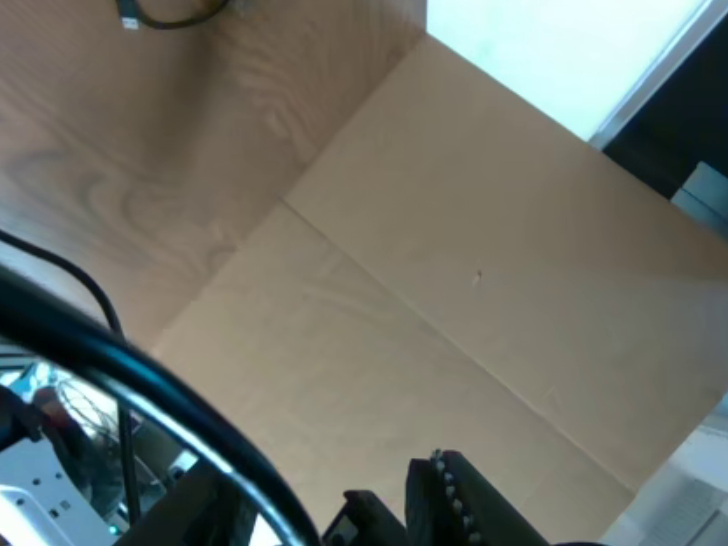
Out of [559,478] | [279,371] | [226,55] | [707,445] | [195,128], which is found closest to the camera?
[226,55]

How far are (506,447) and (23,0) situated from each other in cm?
86.1

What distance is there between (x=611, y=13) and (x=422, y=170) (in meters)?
0.392

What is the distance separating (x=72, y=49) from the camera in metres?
0.448

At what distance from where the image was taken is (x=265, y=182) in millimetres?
934

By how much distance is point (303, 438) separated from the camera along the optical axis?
3.191 feet

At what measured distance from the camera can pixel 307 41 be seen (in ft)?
2.424

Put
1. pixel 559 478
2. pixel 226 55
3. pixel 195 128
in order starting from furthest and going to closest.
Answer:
pixel 559 478 → pixel 195 128 → pixel 226 55

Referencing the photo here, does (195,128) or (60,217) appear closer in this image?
(60,217)

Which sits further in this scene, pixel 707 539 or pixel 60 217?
pixel 707 539

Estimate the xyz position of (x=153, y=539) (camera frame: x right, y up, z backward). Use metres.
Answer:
(-0.023, -0.030, -0.061)

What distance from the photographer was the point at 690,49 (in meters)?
0.713

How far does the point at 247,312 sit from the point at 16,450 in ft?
1.922

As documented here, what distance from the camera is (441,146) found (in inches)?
40.29

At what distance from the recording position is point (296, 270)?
3.362ft

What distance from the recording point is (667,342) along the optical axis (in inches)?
36.38

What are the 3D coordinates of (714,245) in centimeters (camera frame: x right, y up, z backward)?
(56.4, 4.3, -94.0)

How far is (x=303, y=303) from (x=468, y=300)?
0.941 ft

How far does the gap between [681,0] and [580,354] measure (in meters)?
0.524

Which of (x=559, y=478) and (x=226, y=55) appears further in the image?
(x=559, y=478)

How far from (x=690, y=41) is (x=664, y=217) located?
0.333 m

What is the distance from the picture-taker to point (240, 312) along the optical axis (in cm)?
102.1

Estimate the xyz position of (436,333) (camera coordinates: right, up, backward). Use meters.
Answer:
(0.122, -0.103, -0.976)
